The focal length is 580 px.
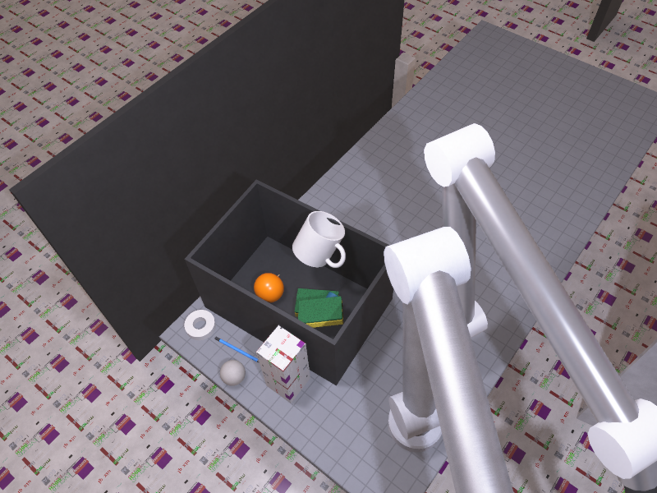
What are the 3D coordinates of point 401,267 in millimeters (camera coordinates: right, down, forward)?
(102, 29, 815)

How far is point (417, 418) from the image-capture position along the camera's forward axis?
112.6 centimetres

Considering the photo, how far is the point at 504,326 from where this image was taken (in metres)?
1.384

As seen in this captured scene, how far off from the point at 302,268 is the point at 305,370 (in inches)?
12.23

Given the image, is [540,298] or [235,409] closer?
[540,298]

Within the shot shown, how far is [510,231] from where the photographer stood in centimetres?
85.8

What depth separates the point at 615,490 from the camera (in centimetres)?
174.6

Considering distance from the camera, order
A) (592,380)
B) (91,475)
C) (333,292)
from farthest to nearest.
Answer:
(91,475) > (333,292) > (592,380)

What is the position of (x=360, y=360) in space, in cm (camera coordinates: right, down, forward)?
(7.3, 26.2, 134.6)

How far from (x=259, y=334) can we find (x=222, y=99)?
70.2 cm

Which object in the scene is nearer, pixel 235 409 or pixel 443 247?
pixel 443 247

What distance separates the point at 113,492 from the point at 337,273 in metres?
1.008

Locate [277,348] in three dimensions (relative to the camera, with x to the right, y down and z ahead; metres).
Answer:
(-0.102, 0.204, 1.161)

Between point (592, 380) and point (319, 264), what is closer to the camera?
point (592, 380)

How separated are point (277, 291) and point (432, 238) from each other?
625mm

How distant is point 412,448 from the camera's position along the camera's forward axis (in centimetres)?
120.3

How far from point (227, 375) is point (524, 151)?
1049 millimetres

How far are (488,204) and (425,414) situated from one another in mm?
461

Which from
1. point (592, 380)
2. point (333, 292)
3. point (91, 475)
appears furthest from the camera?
point (91, 475)

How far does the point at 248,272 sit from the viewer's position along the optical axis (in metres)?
1.482

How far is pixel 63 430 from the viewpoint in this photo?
1.889 meters

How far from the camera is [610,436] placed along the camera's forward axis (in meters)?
0.767

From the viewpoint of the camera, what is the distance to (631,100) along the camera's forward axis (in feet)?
5.892
